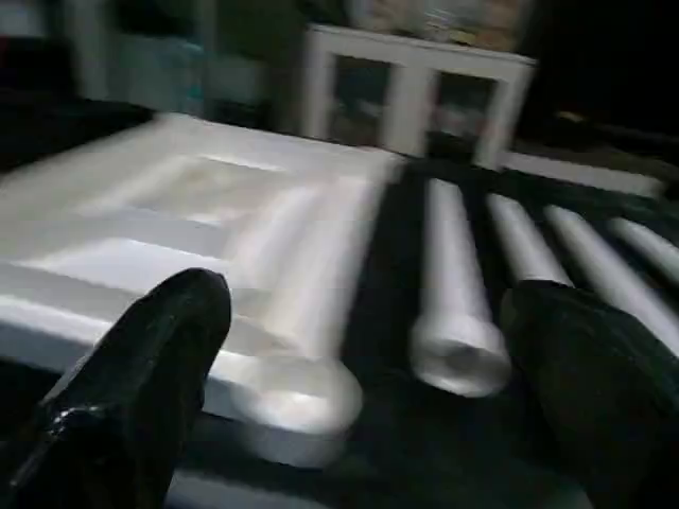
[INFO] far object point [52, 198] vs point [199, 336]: point [52, 198]
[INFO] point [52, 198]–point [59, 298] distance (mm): 176
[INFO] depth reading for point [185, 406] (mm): 73
